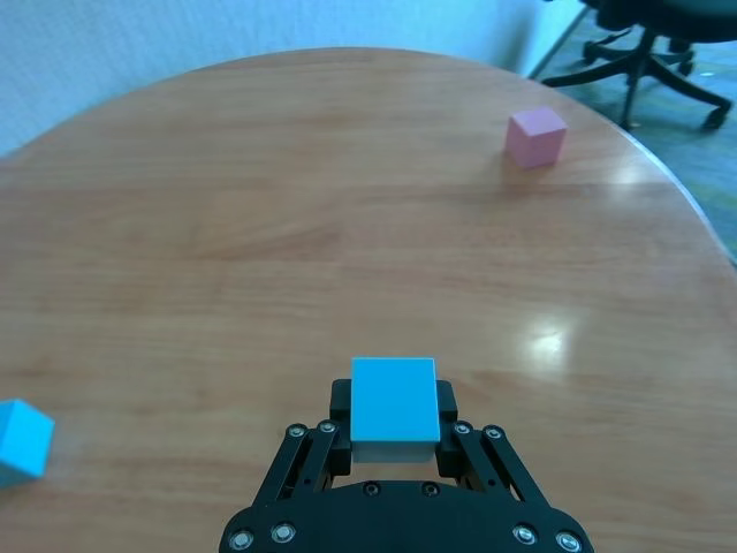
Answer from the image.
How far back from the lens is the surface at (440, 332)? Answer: Close to 26 centimeters.
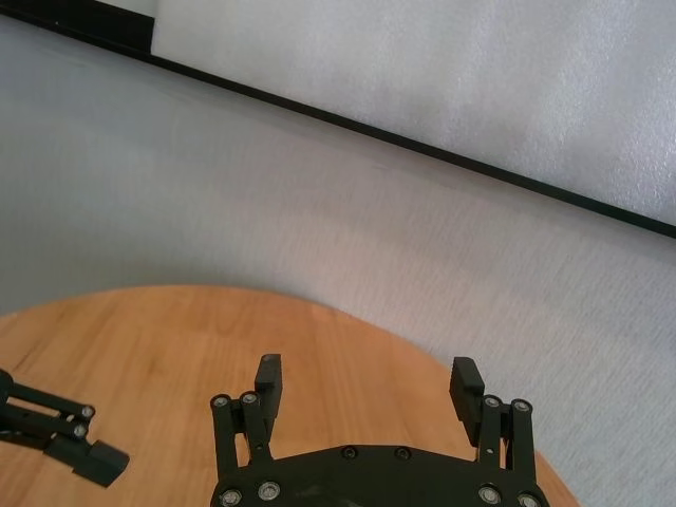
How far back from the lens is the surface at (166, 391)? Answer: Close to 37 centimeters.
